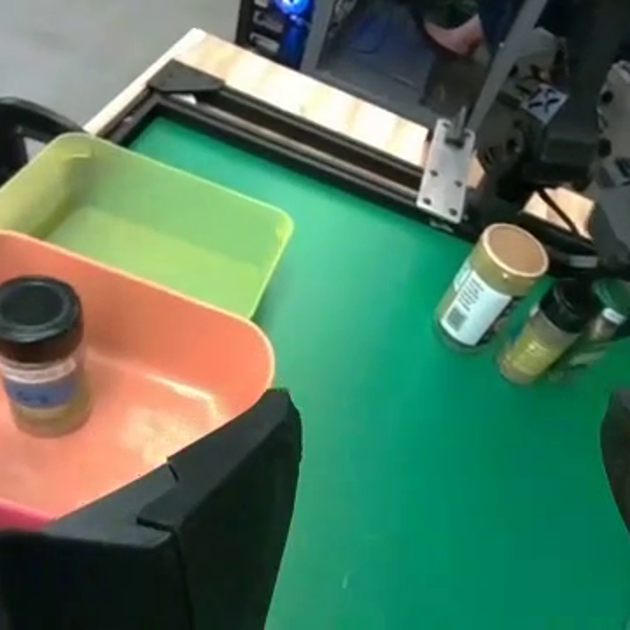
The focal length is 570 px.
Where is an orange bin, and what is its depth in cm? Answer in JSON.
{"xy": [179, 361], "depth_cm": 39.4}
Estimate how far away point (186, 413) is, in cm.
39.2
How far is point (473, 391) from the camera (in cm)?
49.8
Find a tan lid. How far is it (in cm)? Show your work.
Location: (515, 247)
Endpoints: (491, 226), (541, 276)
Apparent size = √((541 − 491)² + (276 − 226)²) = 71 px
True size ≈ 5.6 cm
Depth = focal length × true size / apparent size = 570 × 5.6 / 71 = 45.0 cm
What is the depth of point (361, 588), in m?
0.367
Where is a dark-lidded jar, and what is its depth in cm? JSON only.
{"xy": [32, 308], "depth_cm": 28.6}
